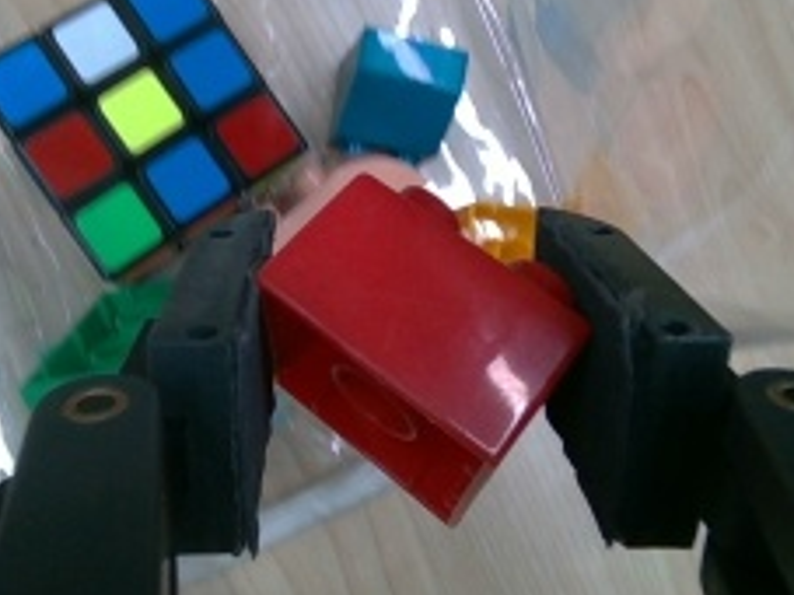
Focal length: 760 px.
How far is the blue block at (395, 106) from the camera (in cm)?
21.9
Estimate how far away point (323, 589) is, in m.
0.23
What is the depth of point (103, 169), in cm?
16.7
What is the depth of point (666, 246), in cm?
26.4
